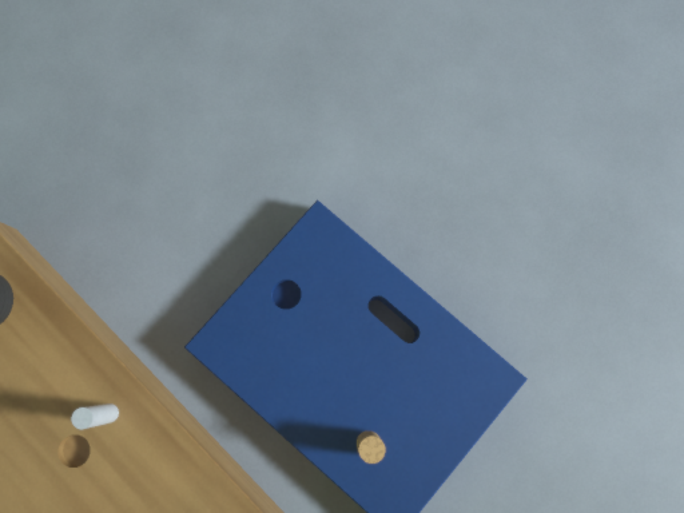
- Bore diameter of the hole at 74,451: 1.1 centimeters
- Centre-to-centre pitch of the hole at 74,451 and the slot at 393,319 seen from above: 12.1 centimeters
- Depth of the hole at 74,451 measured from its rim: 0.4 centimeters
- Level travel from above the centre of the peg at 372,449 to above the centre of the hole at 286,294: 6.2 centimeters
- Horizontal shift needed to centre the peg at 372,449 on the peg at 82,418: 9.1 centimeters
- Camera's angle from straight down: 10 degrees
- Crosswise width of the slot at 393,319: 0.8 centimeters
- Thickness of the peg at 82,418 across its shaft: 0.7 centimeters
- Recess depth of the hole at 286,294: 0.6 centimeters
